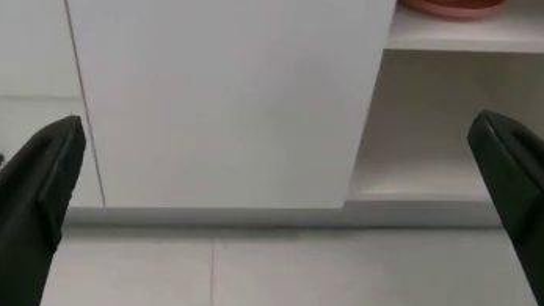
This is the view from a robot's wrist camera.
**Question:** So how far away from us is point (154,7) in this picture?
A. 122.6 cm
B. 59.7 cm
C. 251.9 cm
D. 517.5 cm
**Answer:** B.

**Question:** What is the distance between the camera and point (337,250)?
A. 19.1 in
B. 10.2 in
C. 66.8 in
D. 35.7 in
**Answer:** D.

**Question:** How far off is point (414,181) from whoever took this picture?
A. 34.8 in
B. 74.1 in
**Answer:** A.

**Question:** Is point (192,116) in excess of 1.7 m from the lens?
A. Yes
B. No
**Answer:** B.

